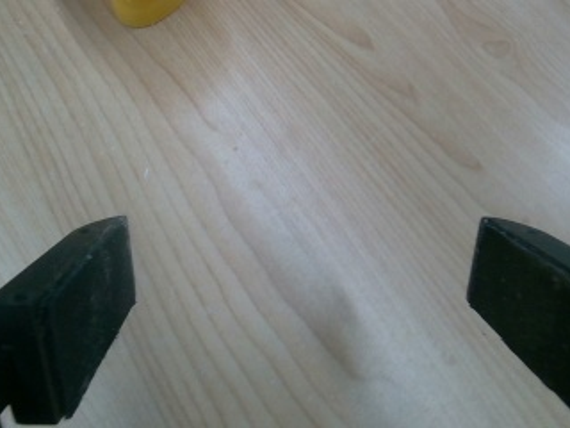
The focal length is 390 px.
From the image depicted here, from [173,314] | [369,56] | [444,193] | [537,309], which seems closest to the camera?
[537,309]

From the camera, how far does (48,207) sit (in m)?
0.169

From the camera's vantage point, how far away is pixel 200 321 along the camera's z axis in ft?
0.520

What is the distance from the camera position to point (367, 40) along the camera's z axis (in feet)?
0.679

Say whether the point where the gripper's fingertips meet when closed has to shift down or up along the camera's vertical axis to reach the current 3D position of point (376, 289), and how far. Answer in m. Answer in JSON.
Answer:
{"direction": "down", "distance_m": 0.026}

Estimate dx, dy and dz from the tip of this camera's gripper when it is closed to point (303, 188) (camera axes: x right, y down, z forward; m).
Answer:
(0.004, -0.018, 0.066)

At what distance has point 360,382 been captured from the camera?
0.156 meters

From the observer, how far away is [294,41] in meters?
0.204

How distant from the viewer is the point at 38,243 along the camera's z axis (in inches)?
6.43

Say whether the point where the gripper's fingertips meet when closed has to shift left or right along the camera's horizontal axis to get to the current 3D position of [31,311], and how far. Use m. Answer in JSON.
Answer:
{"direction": "left", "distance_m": 0.044}

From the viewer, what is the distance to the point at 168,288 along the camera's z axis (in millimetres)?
162

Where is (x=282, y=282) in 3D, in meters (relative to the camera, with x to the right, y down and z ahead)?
(-0.001, 0.029, 0.165)

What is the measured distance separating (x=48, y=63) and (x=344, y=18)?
15.6 cm

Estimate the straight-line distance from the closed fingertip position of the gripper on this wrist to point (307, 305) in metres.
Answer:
0.060

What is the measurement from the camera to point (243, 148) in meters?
0.183

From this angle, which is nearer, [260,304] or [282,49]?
[260,304]

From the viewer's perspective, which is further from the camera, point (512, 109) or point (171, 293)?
point (512, 109)

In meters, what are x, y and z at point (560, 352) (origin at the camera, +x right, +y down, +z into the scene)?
(0.050, 0.025, 0.071)

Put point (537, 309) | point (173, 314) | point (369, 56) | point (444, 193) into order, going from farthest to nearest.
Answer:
point (369, 56), point (444, 193), point (173, 314), point (537, 309)

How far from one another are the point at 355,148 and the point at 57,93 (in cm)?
14.8

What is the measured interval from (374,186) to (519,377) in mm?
98

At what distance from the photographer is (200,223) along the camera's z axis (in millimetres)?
171

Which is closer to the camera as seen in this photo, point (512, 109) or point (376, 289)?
point (376, 289)

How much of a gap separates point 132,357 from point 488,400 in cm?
14.4

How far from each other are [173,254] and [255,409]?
71mm

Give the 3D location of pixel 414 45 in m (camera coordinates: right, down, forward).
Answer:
(0.069, -0.090, 0.208)

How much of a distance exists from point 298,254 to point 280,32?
0.119 m
